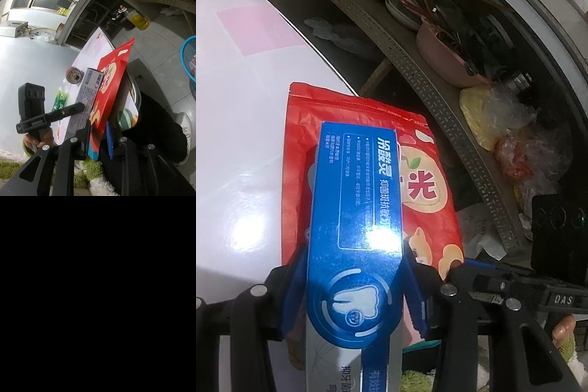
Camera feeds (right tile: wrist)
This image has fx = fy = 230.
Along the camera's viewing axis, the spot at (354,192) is 11.9 centimeters out.
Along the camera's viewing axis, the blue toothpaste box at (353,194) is 11.8 centimeters out.
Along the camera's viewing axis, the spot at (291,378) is 9.1 centimeters out.
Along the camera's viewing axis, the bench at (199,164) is 9.7 centimeters out.
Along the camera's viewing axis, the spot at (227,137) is 11.2 centimeters out.
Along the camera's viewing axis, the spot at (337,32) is 88.6 centimeters out.
